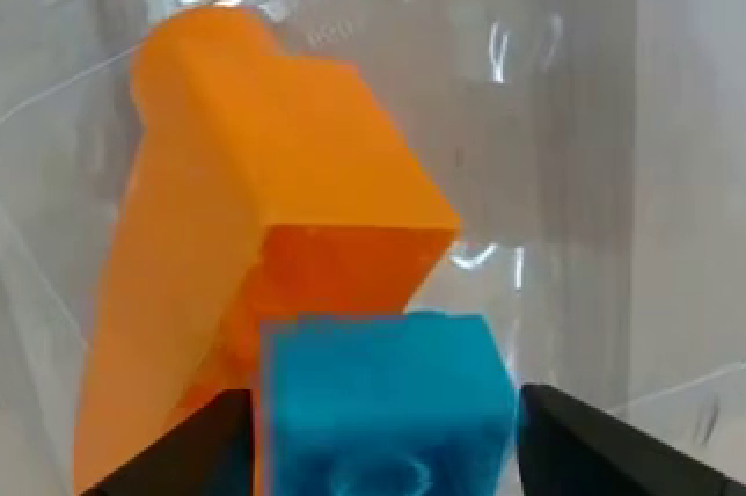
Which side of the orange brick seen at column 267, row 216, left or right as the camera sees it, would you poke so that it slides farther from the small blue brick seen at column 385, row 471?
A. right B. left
A
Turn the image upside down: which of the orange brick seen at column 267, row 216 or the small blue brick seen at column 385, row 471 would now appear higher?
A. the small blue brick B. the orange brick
A
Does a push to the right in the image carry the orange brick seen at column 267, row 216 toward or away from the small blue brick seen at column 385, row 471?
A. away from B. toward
B
